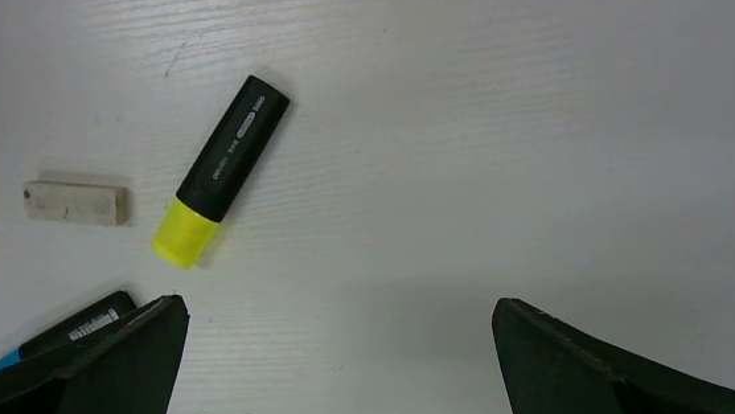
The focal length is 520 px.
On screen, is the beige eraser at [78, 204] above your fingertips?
yes
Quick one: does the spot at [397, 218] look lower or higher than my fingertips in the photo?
higher
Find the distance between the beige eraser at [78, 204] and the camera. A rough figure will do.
about 28 cm
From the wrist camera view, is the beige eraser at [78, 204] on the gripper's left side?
yes
